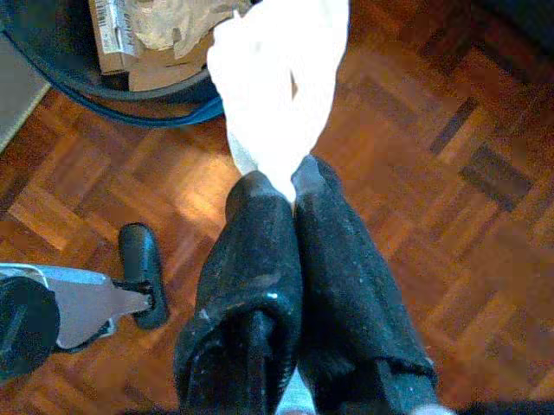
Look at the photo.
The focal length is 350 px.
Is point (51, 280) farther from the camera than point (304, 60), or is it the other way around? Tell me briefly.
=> Point (51, 280) is further away.
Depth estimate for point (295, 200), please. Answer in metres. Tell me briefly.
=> Its depth is about 0.073 m.
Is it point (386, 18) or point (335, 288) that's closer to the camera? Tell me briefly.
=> point (335, 288)
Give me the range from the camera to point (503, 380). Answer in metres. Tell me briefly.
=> I'd estimate 0.658 m.
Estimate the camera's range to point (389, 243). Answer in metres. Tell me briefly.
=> The camera is 0.651 m from point (389, 243).
